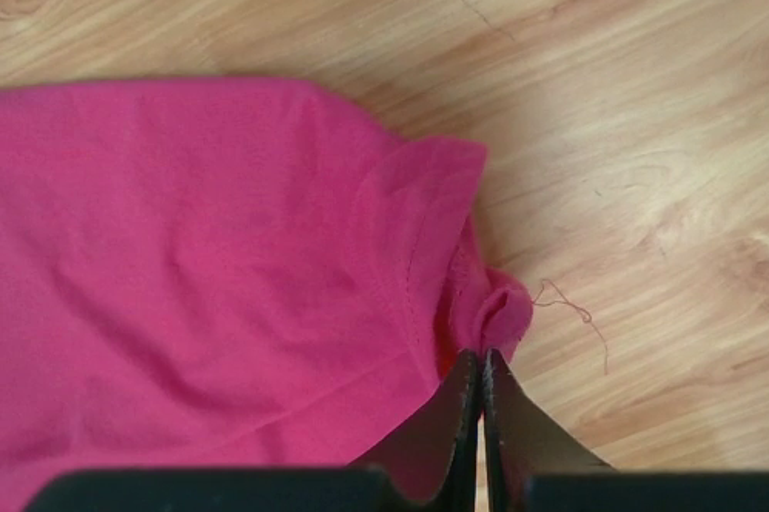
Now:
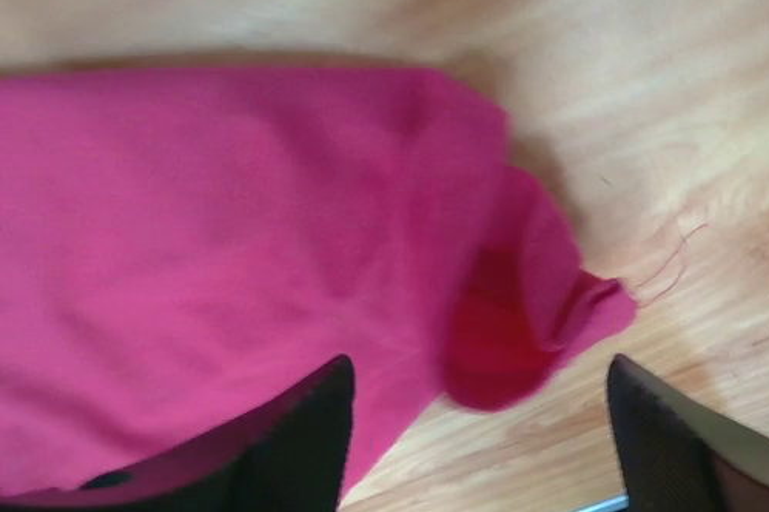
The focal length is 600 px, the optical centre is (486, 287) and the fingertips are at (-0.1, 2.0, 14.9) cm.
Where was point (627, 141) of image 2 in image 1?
[614, 160]
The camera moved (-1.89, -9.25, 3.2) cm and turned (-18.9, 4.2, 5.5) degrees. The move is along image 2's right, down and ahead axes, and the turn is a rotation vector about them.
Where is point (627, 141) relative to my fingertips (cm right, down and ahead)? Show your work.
In image 1: (614, 160)
Lens distortion: small
With the camera's turn undone = (614, 160) rotated by (18.9, -4.2, -5.5) degrees = (558, -80)
Shift in y = -80 - 141 = -221 px
Pixels from centre = -80 - 287 = -367 px
Depth = (focal length · move down - pixels from centre · move ahead) / shift = (600 · (-9.25) - (-367) · 3.2) / (-221) = (-5550 - (-1174.4)) / (-221) = -4375.6 / (-221) = 19.8 cm
Right of the camera = (x - centre x) · depth / focal length = (627 - 486) · 19.8 / 600 = 4.7 cm
Down from the camera = (y - centre y) · depth / focal length = (141 - 287) · 19.8 / 600 = -4.8 cm
Offset = (right, down, depth) - fingertips = (4.7, -4.8, 19.8) - (-0.1, 2.0, 14.9) = (4.8, -6.8, 4.9) cm
If I closed now, would that point be between the fingertips? no
